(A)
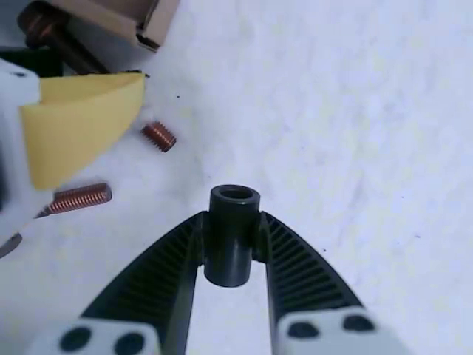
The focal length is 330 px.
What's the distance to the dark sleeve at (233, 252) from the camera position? 12.6 cm
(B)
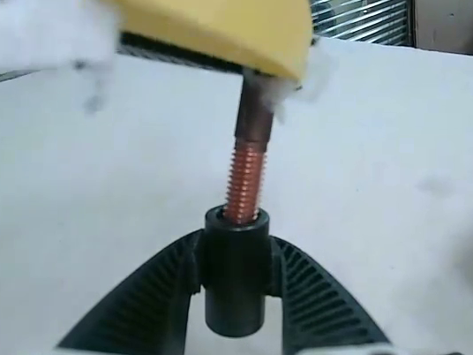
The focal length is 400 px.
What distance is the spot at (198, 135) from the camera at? 32.2 cm
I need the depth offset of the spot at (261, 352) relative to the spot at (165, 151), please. -15.1 cm
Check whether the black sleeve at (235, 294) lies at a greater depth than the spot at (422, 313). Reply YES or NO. NO
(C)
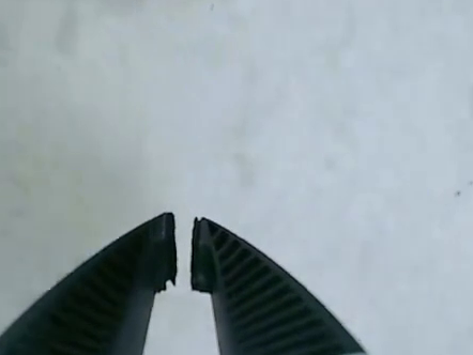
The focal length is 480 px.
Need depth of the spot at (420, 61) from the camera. 17.0 cm
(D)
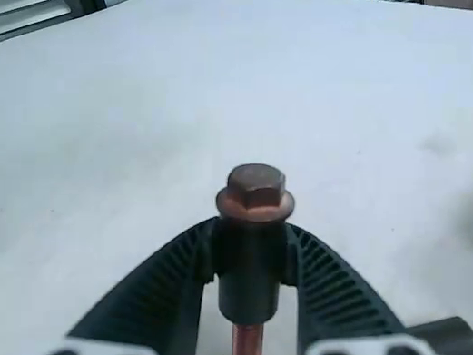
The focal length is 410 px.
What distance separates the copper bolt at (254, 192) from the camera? 10.8 cm
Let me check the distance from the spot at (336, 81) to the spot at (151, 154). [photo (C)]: 6.8 cm
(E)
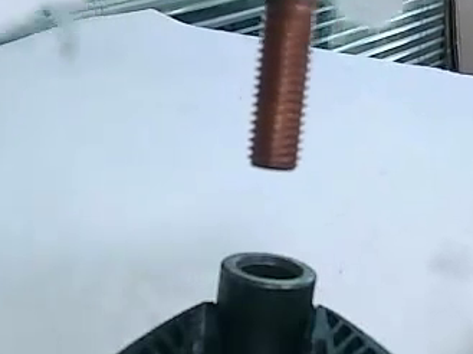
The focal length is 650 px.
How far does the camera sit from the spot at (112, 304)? 24.7 cm
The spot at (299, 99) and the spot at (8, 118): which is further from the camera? The spot at (8, 118)
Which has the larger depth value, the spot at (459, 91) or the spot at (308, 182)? The spot at (459, 91)
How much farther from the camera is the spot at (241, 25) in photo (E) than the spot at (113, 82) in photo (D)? 52.3 cm
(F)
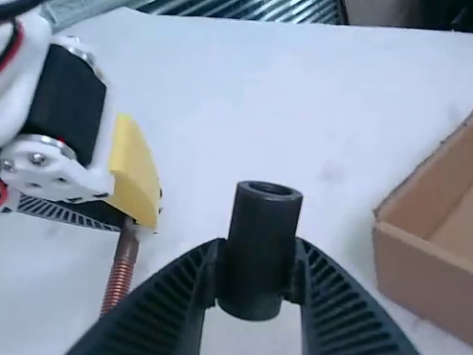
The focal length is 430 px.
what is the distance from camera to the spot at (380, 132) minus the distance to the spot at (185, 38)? -23.5 cm
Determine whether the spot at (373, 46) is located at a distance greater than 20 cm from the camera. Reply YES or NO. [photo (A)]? NO
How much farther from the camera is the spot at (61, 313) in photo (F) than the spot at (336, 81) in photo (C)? 5.1 cm
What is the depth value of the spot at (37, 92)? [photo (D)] 37.0 cm
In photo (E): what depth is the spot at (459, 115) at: 38.7 cm
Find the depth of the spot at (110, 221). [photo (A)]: 16.3 cm
